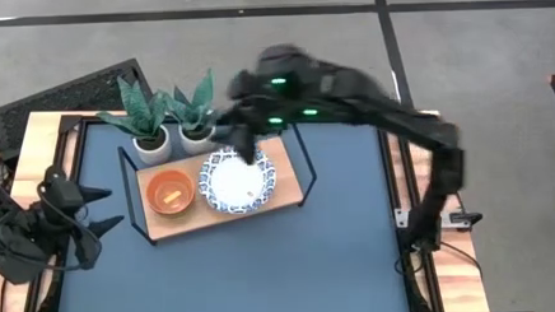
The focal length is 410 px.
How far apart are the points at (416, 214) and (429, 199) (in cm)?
13.2
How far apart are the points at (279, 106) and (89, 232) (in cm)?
36.1
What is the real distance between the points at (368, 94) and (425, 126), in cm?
10.9
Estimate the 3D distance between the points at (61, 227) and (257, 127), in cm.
34.8
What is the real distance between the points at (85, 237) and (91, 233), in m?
0.018
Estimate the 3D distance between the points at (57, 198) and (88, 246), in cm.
8.6
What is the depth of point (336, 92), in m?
0.593
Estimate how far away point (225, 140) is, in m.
0.703
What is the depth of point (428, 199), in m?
0.787
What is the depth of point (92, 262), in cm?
62.8
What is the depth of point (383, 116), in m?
0.607
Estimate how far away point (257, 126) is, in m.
0.674
